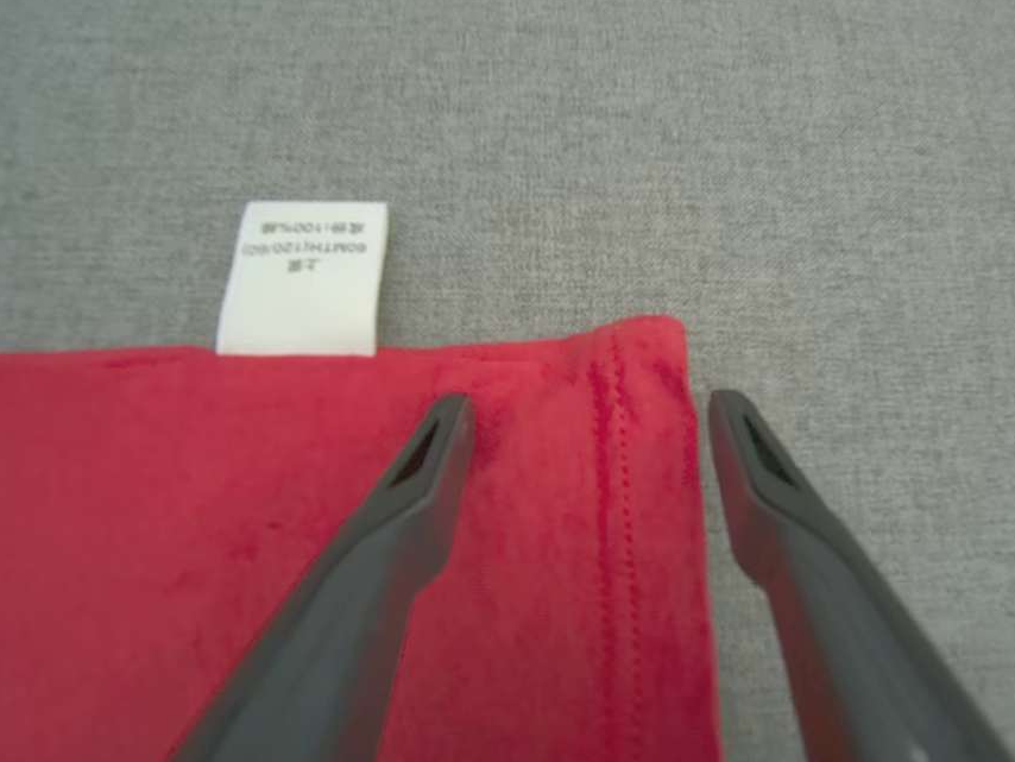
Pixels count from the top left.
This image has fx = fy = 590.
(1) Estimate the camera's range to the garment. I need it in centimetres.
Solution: 9.3 cm
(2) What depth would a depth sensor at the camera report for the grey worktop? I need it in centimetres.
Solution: 13.4 cm
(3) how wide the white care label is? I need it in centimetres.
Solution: 2.7 cm
